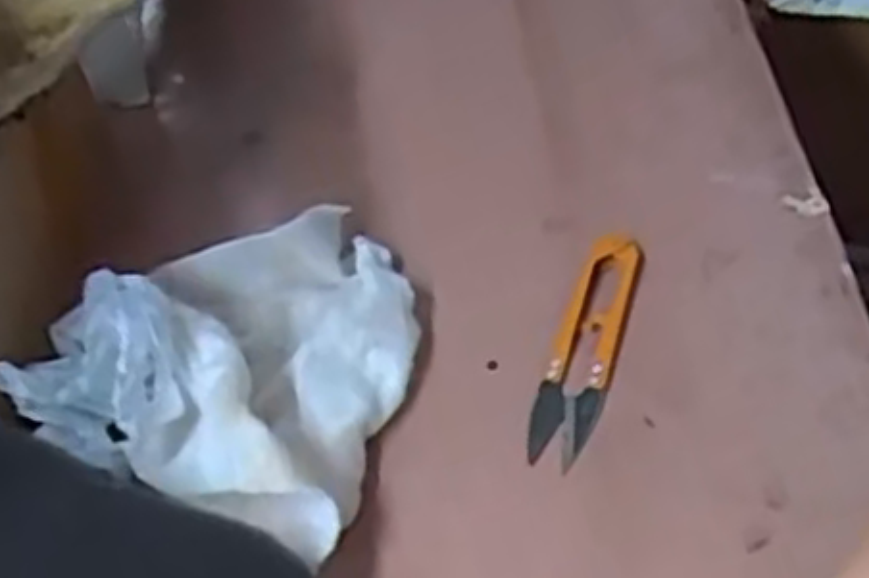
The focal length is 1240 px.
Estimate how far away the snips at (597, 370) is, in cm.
45.6
